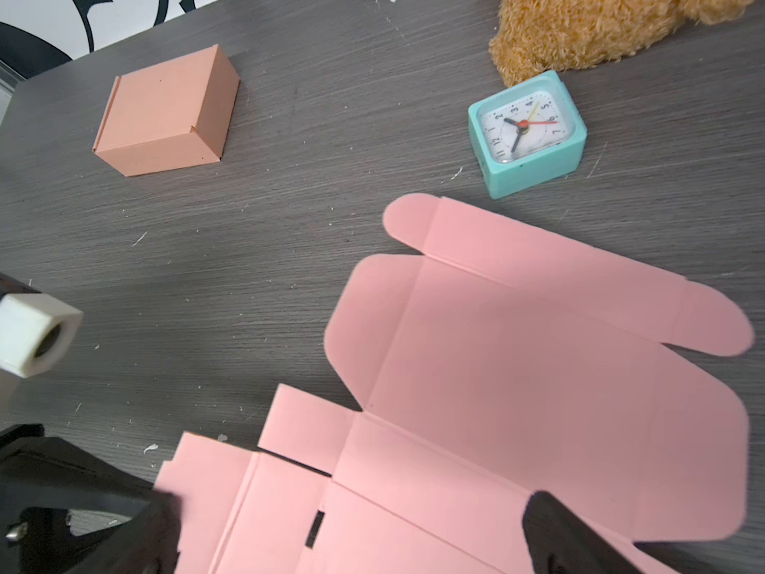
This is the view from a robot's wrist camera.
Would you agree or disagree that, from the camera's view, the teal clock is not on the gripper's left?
agree
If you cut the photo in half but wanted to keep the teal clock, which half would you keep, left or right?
right
